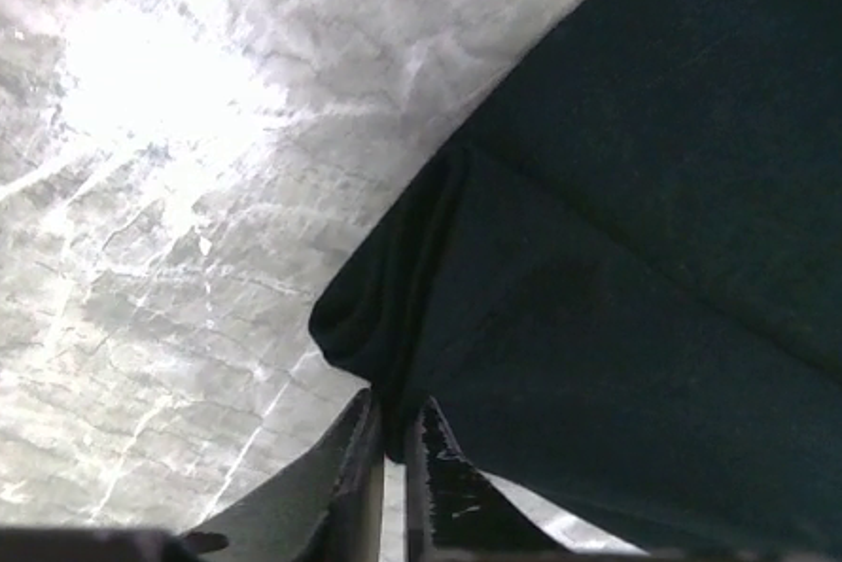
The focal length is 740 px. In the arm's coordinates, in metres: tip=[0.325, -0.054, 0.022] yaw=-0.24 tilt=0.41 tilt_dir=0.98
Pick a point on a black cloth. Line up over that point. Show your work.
Black cloth: at (704, 286)
Going straight down, the gripper lands at: (390, 367)
Error right in the picture ~ 0.070 m
Error up in the picture ~ 0.016 m
Picture right, in the arm's axes = (cos(yaw), sin(yaw)) = (cos(-0.24), sin(-0.24)) = (0.971, -0.238)
Picture up, in the arm's axes = (-sin(yaw), cos(yaw)) = (0.238, 0.971)
Move = error right * picture right + error up * picture up = 0.070 * (0.971, -0.238) + 0.016 * (0.238, 0.971) = (0.072, -0.001) m
New position = tip + move = (0.325, -0.054) + (0.072, -0.001) = (0.397, -0.055) m
Length of the move = sqrt(0.072**2 + (-0.001)**2) = 0.072 m
Already lined up (within 0.02 m)? 0.072 >= 0.02, so no
